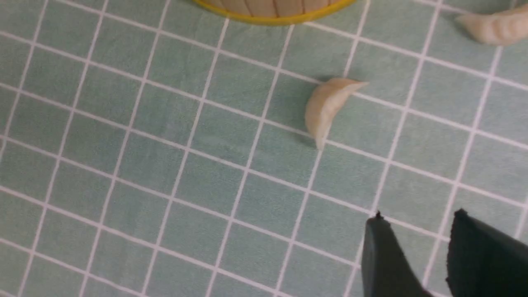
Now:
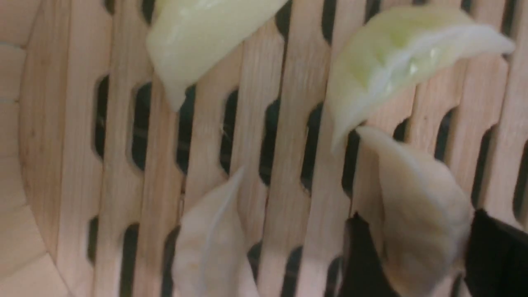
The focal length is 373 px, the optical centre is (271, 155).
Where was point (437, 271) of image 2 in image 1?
out of view
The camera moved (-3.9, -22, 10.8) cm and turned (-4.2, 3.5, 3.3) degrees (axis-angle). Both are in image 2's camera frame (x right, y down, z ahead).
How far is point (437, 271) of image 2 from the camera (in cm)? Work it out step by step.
In image 1: out of view, so can't triangulate
Depth ~ 11.2 cm
